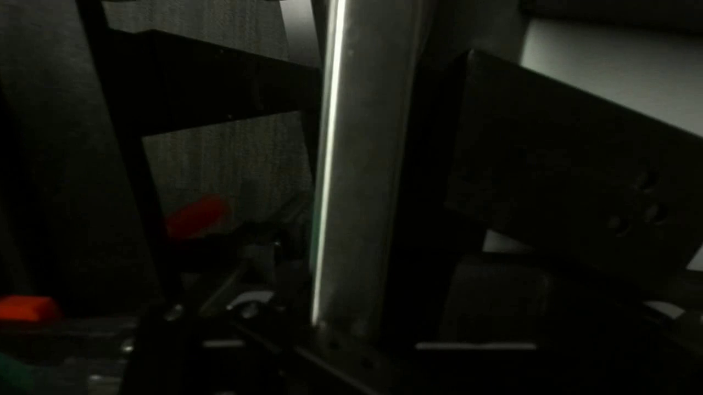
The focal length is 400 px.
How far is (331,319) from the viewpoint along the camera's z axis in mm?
95

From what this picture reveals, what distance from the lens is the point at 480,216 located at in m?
0.12

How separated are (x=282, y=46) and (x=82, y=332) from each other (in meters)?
0.91

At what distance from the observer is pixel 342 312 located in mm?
97

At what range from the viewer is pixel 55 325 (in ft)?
0.50

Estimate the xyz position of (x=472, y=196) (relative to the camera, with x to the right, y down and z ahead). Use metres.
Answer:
(0.035, -0.001, 0.118)

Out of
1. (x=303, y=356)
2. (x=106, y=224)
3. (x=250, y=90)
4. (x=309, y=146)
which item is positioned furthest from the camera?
(x=309, y=146)

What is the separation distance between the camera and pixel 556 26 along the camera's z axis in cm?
14.2

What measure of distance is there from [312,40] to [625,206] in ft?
2.77

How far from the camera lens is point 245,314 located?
11.1 cm

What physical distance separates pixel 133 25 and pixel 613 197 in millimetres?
1150

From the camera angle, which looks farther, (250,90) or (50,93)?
(250,90)

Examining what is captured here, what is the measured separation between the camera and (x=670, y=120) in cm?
14.5

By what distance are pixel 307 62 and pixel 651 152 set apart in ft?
2.76

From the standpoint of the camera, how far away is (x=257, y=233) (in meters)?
0.23

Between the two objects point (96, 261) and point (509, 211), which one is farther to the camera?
point (96, 261)

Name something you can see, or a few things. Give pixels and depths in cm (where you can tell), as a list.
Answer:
- dark plate (577,159): 11.4 cm
- pale handle strip (363,165)

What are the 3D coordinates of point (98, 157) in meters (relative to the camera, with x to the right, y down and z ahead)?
(-0.099, -0.017, 0.157)
